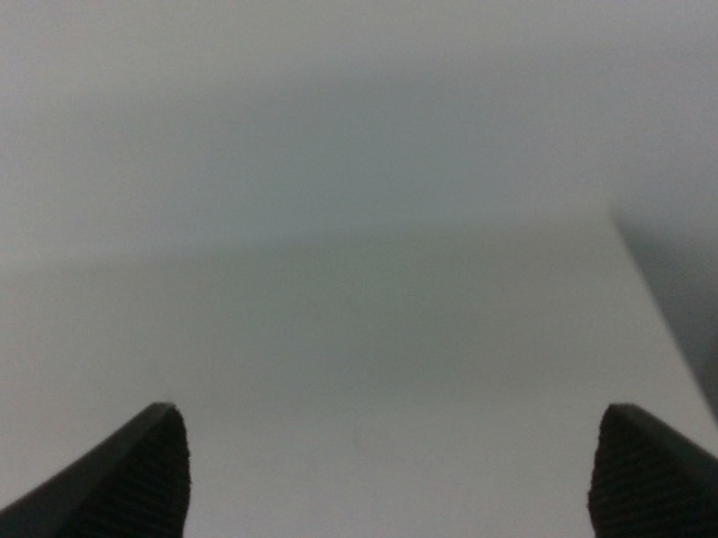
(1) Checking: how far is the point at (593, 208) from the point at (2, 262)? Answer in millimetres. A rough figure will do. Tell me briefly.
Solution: Close to 570 mm.
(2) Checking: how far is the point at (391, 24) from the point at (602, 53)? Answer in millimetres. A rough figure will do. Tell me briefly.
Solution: Close to 172 mm.
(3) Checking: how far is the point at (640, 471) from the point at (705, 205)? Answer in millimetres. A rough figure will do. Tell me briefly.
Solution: Close to 624 mm.
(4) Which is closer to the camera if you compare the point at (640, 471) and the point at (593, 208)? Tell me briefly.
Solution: The point at (640, 471).
